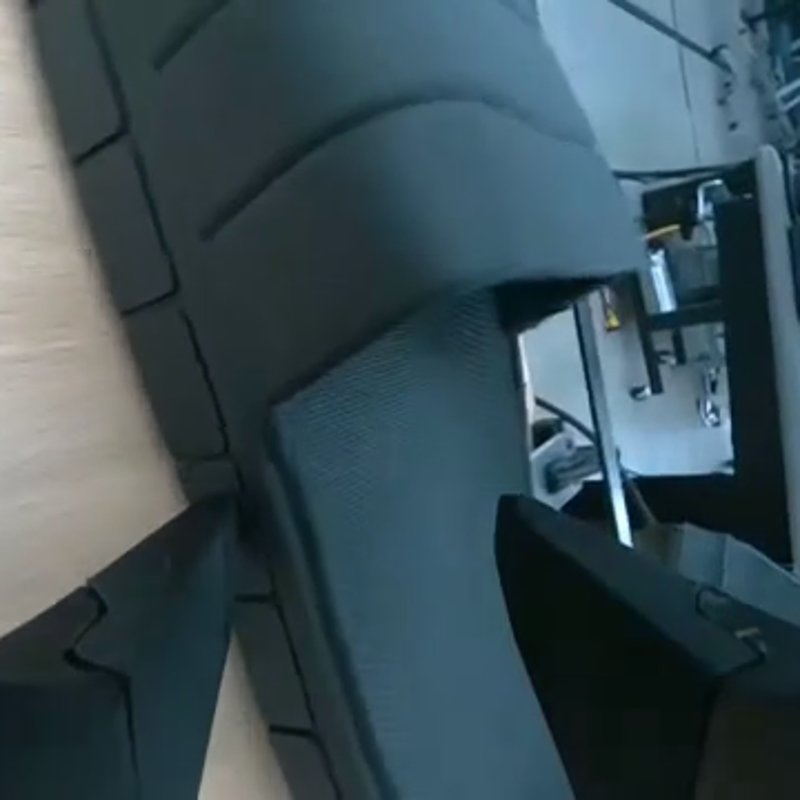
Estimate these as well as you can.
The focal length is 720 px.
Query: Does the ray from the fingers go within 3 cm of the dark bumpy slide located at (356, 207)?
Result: Nope.
